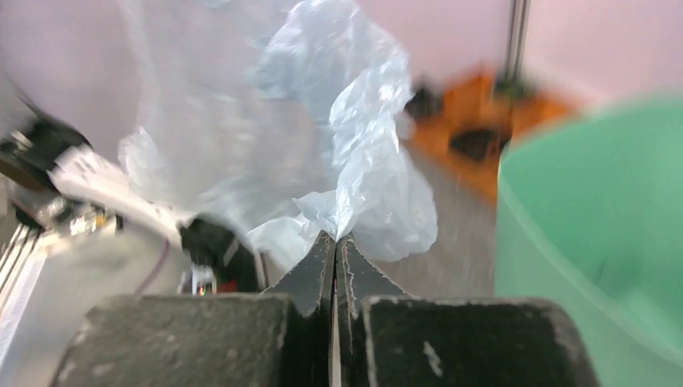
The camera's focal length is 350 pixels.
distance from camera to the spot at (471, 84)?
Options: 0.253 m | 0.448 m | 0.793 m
0.793 m
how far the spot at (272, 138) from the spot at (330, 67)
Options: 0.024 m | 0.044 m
0.044 m
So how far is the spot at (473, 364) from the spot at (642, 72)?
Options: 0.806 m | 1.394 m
0.806 m
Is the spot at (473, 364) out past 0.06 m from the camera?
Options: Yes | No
No
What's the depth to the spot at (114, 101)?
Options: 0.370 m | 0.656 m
0.656 m
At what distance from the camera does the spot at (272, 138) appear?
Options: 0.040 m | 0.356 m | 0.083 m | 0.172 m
0.172 m
